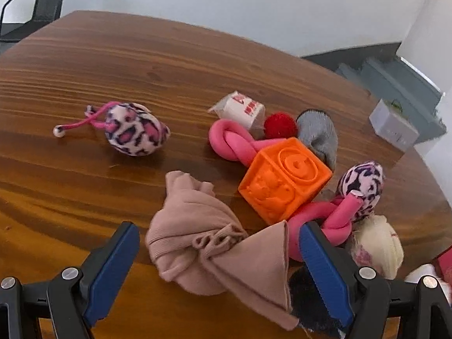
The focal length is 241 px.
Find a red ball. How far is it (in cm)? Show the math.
Location: (280, 124)
Edge pixels: (263, 125), (296, 124)
Apparent span = √((296 - 263)² + (125 - 124)²) = 33 px
True span ≈ 3.8 cm
Depth = focal length · true span / apparent span = 241 · 3.8 / 33 = 27.8 cm
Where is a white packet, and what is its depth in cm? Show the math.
Location: (240, 109)
Edge pixels: (219, 100), (262, 123)
Apparent span = √((262 - 219)² + (123 - 100)²) = 49 px
True span ≈ 5.5 cm
Depth = focal length · true span / apparent span = 241 · 5.5 / 49 = 27.1 cm
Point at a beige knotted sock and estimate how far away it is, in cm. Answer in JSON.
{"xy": [190, 232], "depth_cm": 13.1}
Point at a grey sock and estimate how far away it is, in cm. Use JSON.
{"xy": [318, 135], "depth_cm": 23.2}
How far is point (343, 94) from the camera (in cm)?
54.7
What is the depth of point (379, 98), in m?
1.43
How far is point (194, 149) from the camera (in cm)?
24.0
